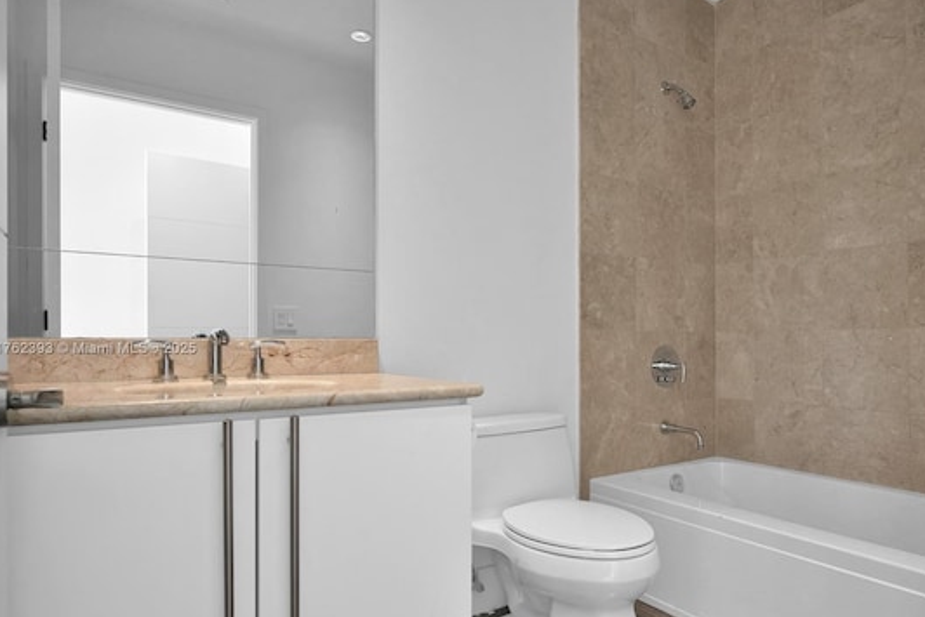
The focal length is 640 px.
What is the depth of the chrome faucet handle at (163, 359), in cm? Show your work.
Opposite edges: (156, 339), (156, 380)
Actual size ~ 10.4 cm
Apparent size = 380 - 339 = 41 px
Depth = focal length * actual size / apparent size = 640 * 10.4 / 41 = 162.3 cm
